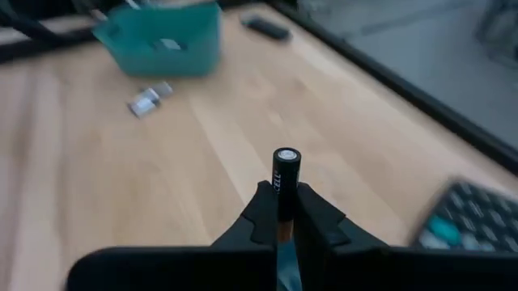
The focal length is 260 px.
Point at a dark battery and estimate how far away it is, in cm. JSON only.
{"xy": [286, 154], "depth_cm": 9.8}
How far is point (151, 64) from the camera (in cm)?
46.2
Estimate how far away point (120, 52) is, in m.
0.448
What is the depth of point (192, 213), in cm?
29.3
